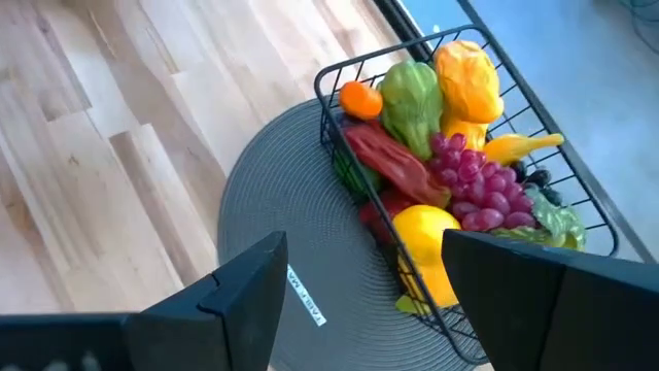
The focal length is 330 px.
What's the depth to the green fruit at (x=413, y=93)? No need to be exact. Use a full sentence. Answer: The green fruit at (x=413, y=93) sits 32 cm from the camera.
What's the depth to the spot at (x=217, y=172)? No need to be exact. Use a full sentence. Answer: The spot at (x=217, y=172) sits 37 cm from the camera.
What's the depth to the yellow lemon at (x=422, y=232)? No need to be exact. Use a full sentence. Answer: The yellow lemon at (x=422, y=232) sits 29 cm from the camera.
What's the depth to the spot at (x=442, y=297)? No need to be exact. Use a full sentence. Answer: The spot at (x=442, y=297) sits 32 cm from the camera.
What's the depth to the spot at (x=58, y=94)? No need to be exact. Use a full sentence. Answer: The spot at (x=58, y=94) sits 35 cm from the camera.
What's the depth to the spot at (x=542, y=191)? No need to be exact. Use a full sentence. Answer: The spot at (x=542, y=191) sits 33 cm from the camera.
